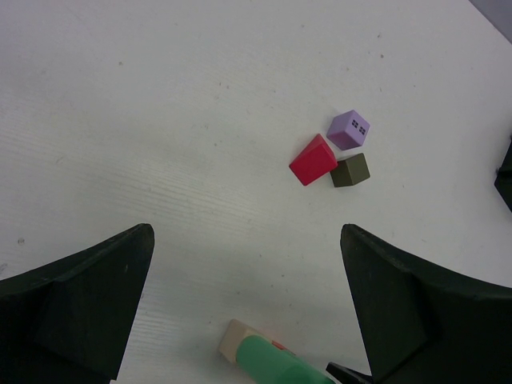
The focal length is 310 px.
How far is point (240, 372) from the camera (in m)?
0.28
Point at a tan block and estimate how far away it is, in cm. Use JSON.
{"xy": [238, 331], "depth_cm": 26.4}
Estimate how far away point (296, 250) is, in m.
0.32
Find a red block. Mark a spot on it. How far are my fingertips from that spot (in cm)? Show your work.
Where the fingertips would meet: pixel (243, 246), depth ≈ 14.8 cm
Red block: pixel (315, 160), depth ≈ 31.6 cm
Ahead = object depth - fingertip depth = 31.6 - 14.8 = 16.8 cm
Right of the fingertips ≈ 6.3 cm
Down from the fingertips ≈ -5.9 cm
Straight-line distance = sqrt(ahead^2 + right^2 + down^2) = sqrt(16.8^2 + 6.3^2 + (-5.9)^2) = 18.9 cm
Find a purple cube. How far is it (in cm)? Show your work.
Location: (347, 132)
Opposite edges: (336, 145), (361, 116)
Size in the image = sqrt((361 - 336)^2 + (145 - 116)^2) = 38 px
Physical size ≈ 4.1 cm
Depth = focal length * physical size / size in the image = 310 * 4.1 / 38 = 33.4 cm
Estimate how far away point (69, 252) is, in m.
0.22
